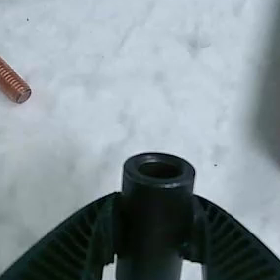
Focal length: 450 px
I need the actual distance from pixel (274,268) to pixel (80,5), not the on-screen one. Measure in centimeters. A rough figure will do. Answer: Roughly 17 centimeters.
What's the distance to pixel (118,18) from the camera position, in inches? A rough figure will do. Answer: Roughly 9 inches.
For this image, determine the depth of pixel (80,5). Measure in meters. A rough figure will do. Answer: Roughly 0.23 meters.
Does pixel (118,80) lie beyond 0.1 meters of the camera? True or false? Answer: True.
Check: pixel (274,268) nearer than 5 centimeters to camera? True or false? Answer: False.
